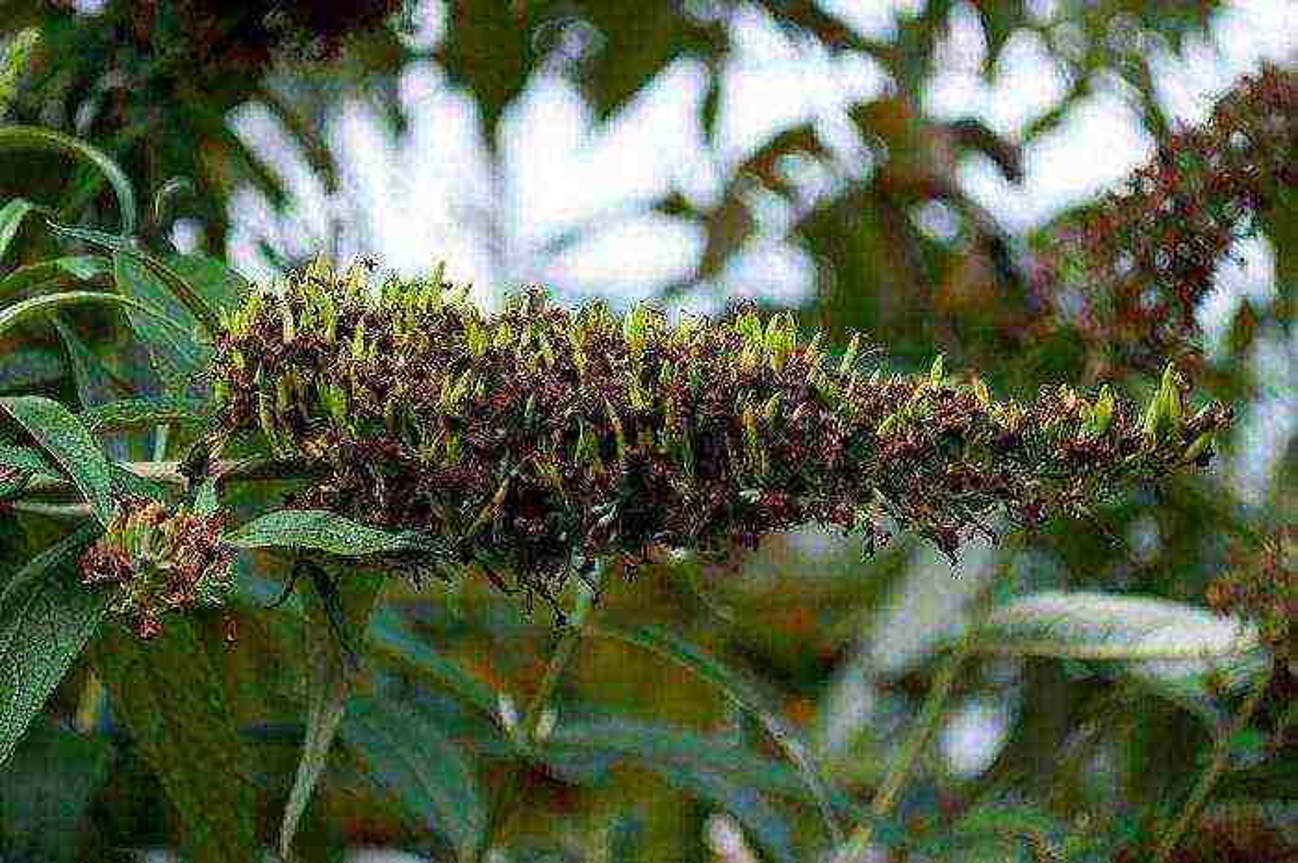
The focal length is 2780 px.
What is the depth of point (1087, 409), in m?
0.448
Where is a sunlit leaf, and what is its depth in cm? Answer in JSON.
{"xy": [321, 535], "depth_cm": 41.9}
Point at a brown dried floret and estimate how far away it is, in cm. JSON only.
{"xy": [651, 425], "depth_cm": 43.4}
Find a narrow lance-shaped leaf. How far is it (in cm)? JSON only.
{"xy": [1111, 628], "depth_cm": 64.1}
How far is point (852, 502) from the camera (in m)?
0.445
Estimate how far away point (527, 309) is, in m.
0.450
